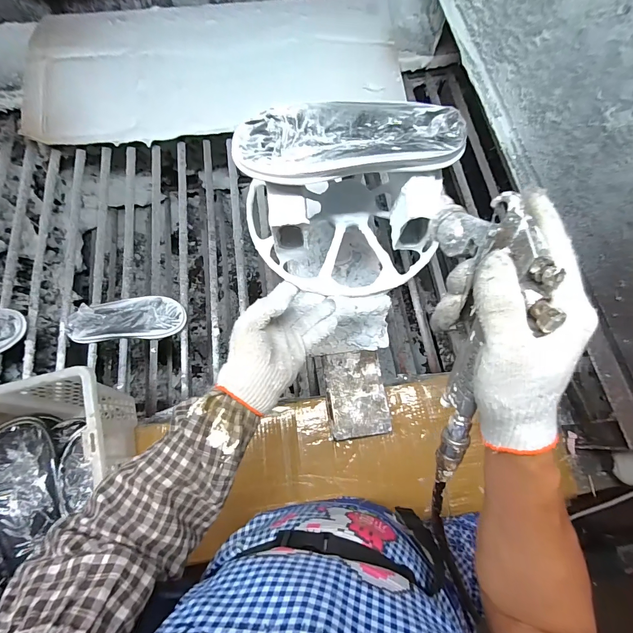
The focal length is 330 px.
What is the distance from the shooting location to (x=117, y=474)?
13.40 inches

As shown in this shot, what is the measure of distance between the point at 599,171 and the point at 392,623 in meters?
0.631

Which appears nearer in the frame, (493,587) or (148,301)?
(493,587)

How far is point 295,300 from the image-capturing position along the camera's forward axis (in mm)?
446

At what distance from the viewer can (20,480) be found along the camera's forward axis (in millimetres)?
512

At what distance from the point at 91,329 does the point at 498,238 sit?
0.786 m

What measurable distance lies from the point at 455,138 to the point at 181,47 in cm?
99.3

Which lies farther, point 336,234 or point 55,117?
point 55,117

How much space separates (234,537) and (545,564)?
1.047ft

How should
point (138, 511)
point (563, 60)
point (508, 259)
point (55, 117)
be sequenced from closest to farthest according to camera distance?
point (508, 259) → point (138, 511) → point (563, 60) → point (55, 117)

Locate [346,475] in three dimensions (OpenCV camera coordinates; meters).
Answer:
(0.056, 0.288, 0.586)

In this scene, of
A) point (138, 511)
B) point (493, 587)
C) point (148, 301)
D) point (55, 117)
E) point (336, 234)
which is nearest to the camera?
point (493, 587)

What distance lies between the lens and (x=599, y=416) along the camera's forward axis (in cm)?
58.3

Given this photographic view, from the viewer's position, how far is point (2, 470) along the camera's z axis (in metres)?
0.505

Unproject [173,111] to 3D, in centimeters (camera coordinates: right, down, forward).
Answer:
(-39.0, -56.0, 95.6)

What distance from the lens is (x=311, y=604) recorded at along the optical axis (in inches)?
8.76

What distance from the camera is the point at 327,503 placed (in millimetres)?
403

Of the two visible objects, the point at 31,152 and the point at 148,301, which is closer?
the point at 148,301

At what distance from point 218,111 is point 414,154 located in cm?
82.1

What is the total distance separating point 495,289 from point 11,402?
650mm

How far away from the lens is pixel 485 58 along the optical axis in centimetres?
72.0

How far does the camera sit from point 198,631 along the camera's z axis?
21.0cm

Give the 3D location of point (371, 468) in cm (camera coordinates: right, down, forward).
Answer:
(10.2, 27.8, 59.2)
